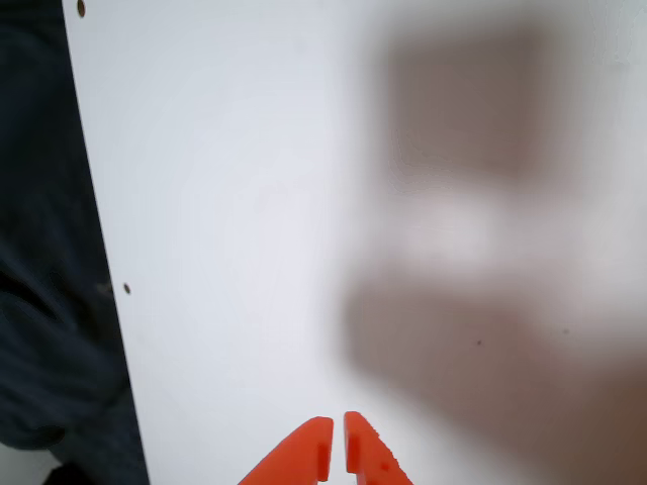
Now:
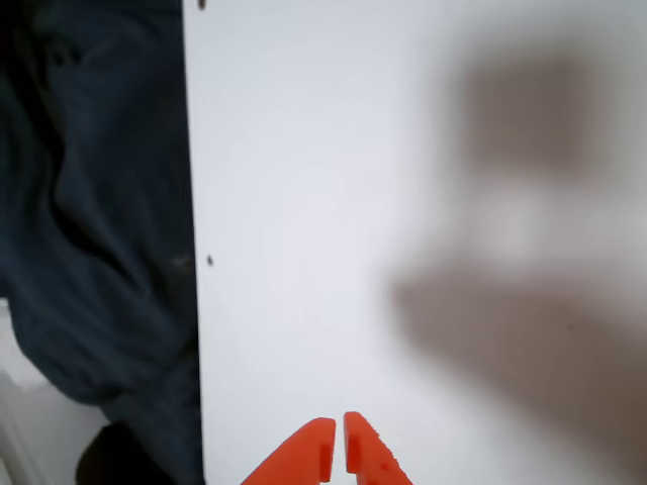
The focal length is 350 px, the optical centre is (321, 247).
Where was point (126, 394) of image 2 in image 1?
[72, 433]
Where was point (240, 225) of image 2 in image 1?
[152, 249]
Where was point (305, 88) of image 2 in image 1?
[198, 96]
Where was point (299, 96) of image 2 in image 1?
[193, 105]
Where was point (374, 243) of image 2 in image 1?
[291, 260]
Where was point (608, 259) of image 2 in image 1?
[517, 265]
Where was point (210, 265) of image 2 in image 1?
[128, 294]
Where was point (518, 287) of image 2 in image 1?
[434, 299]
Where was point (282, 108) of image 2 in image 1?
[178, 119]
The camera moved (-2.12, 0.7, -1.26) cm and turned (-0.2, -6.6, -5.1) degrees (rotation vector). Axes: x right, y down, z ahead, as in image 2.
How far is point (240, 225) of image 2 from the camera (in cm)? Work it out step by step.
In image 1: (152, 249)
Lens distortion: small
Corrected for the turn = (152, 249) rotated by (0.2, 6.6, 5.1) degrees = (200, 235)
Disparity in x = 200 - 240 = -40 px
Pixels from centre = 200 - 321 = -121 px
Depth = (focal length · move right - pixels from centre · move ahead) / disparity = (350 · (-2.12) - (-121) · (-1.26)) / (-40) = (-742 - 152.46) / (-40) = -894.46 / (-40) = 22.4 cm
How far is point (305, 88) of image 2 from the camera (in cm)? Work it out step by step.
In image 1: (198, 96)
Lens distortion: small
Corrected for the turn = (198, 96) rotated by (0.2, 6.6, 5.1) degrees = (255, 91)
Disparity in x = 255 - 305 = -50 px
Pixels from centre = 255 - 321 = -66 px
Depth = (focal length · move right - pixels from centre · move ahead) / disparity = (350 · (-2.12) - (-66) · (-1.26)) / (-50) = (-742 - 83.16) / (-50) = -825.16 / (-50) = 16.5 cm
